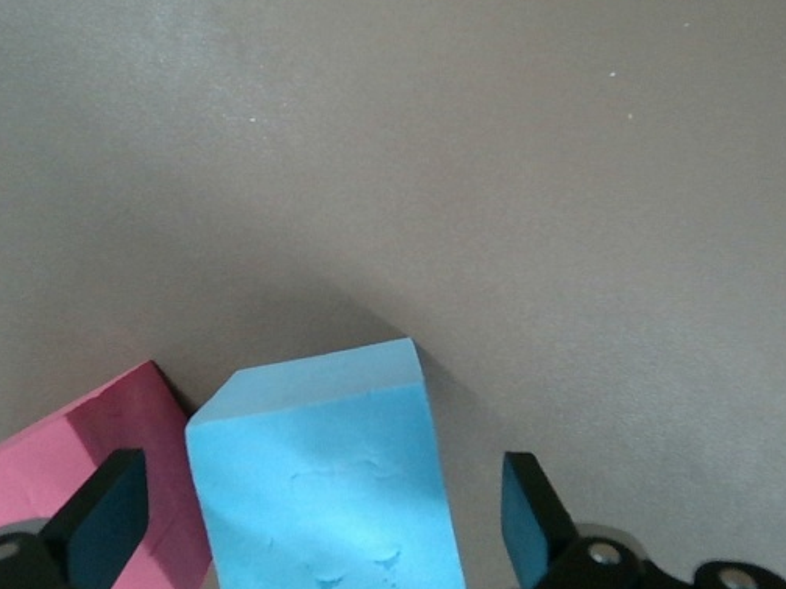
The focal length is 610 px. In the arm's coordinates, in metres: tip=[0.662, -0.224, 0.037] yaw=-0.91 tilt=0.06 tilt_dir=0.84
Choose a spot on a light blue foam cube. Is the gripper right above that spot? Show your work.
Light blue foam cube: pixel (326, 502)
Spot straight below the gripper: (324, 485)
Gap right in the picture: about 0.002 m
Gap up in the picture: about 0.002 m
Picture right, in the arm's axes = (cos(yaw), sin(yaw)) = (cos(-0.91), sin(-0.91)) = (0.614, -0.790)
Picture up, in the arm's axes = (-sin(yaw), cos(yaw)) = (0.790, 0.614)
Move = gap right * picture right + gap up * picture up = 0.002 * (0.614, -0.790) + 0.002 * (0.790, 0.614) = (0.003, 0.000) m
New position = tip + move = (0.662, -0.224) + (0.003, 0.000) = (0.665, -0.224) m
Length of the move = sqrt(0.003^2 + 0.000^2) = 0.003 m
Lined up (within 0.02 m)? 0.003 < 0.02, so yes
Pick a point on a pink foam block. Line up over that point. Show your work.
Pink foam block: pixel (30, 479)
Spot straight below the gripper: (324, 485)
Gap right in the picture: about -0.071 m
Gap up in the picture: about 0.010 m
Picture right, in the arm's axes = (cos(yaw), sin(yaw)) = (cos(-0.91), sin(-0.91)) = (0.614, -0.790)
Picture up, in the arm's axes = (-sin(yaw), cos(yaw)) = (0.790, 0.614)
Move = gap right * picture right + gap up * picture up = -0.071 * (0.614, -0.790) + 0.010 * (0.790, 0.614) = (-0.036, 0.062) m
New position = tip + move = (0.662, -0.224) + (-0.036, 0.062) = (0.626, -0.162) m
Length of the move = sqrt((-0.036)^2 + 0.062^2) = 0.072 m
Lined up before moving (within 0.02 m)? 0.072 >= 0.02, so no
